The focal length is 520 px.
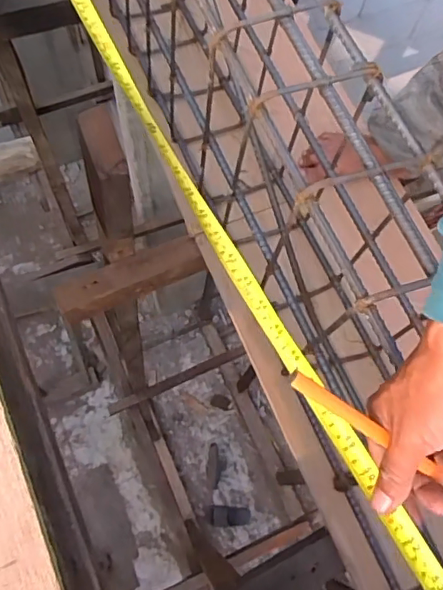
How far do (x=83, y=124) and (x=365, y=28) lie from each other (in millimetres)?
1718

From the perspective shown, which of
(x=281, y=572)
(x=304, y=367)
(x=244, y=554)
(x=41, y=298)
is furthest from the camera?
(x=41, y=298)

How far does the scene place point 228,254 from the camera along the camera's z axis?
1.512ft

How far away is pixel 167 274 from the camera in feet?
2.72

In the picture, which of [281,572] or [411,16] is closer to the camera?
[281,572]

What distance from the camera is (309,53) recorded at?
21.04 inches

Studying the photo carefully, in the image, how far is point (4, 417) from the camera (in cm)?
29.1

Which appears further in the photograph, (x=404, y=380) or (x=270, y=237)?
(x=270, y=237)

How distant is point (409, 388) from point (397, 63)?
2139 mm

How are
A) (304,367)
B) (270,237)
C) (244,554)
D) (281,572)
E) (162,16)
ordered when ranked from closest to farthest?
(304,367)
(281,572)
(270,237)
(162,16)
(244,554)

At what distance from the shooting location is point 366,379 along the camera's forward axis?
1037 mm

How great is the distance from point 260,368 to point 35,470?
51.9 cm

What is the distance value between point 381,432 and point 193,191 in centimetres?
26.0

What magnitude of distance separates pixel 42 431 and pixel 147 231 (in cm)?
174.8

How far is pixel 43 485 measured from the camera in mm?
325

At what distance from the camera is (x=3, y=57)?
3.739ft

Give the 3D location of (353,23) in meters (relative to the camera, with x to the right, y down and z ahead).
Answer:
(0.487, -1.004, 1.880)

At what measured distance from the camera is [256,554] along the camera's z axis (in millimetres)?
1593

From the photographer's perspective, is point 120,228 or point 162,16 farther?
point 162,16

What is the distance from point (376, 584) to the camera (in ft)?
2.28

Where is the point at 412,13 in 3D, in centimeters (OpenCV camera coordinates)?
(71.8, -105.6, 190.7)

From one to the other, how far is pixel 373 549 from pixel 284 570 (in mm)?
121

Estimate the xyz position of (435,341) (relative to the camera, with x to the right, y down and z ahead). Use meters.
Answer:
(0.135, 0.029, 0.329)
